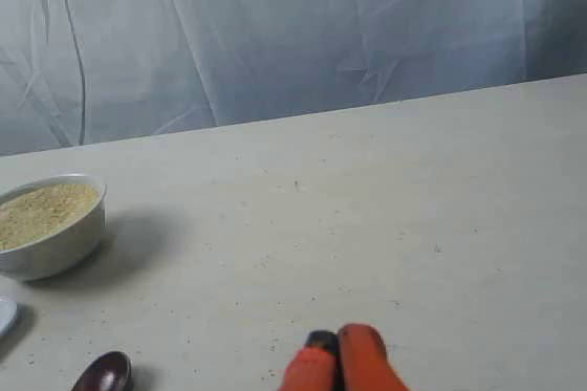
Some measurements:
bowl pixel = x=53, y=225
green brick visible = No
